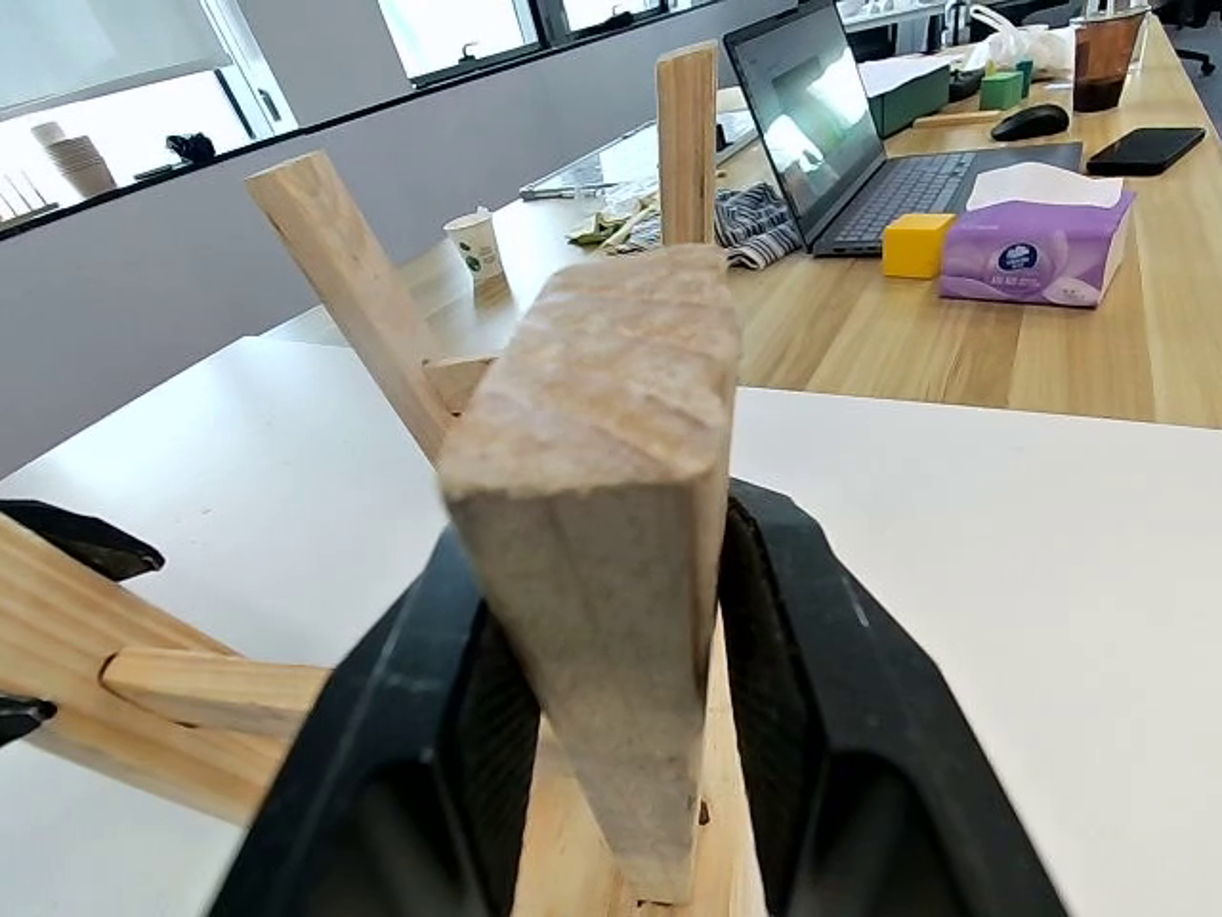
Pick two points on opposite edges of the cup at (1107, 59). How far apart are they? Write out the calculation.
Physical size ~ 6.9 cm
Edges: (1076, 58), (1131, 60)
Size in pixels = sqrt((1131 - 1076)**2 + (60 - 58)**2) = 55 px
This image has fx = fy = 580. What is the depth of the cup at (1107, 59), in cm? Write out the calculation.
Distance from the camera = focal length * physical size / size in pixels = 580 * 6.9 / 55 = 72.8 cm
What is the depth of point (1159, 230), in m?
0.473
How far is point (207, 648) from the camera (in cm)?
18.4
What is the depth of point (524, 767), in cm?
7.3
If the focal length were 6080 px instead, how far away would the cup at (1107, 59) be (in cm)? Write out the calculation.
Distance from the camera = focal length * physical size / size in pixels = 6080 * 6.9 / 55 = 762.8 cm
